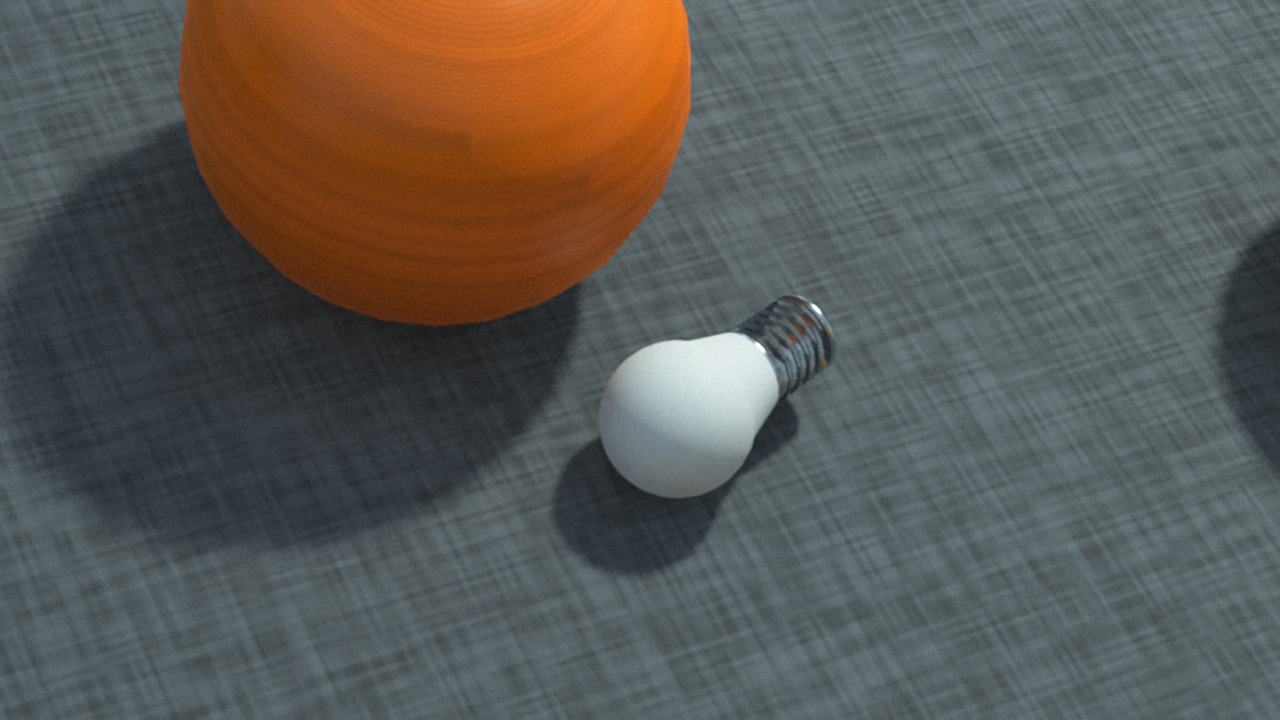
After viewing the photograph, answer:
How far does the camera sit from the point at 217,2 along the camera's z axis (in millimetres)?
453

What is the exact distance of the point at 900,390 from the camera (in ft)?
1.641

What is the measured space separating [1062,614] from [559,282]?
9.4 centimetres

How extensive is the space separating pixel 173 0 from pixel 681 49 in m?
0.107

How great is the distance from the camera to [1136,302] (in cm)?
52.1

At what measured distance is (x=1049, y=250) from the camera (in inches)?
20.66

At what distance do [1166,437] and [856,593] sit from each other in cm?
6.5

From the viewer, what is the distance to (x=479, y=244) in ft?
1.472

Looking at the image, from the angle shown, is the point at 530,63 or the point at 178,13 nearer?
the point at 530,63

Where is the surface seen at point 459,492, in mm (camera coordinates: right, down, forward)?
(-28, 20, 472)

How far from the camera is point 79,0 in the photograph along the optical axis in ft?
1.711

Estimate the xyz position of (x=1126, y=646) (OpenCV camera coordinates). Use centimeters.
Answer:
(7.6, 4.5, 47.6)

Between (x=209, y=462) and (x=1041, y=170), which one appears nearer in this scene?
(x=209, y=462)

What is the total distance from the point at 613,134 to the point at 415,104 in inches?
1.23

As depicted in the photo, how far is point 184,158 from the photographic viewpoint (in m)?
0.504

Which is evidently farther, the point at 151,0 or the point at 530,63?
the point at 151,0

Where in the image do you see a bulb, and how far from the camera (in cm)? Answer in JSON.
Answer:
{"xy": [708, 397], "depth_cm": 46.2}

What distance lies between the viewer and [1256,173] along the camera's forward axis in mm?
545
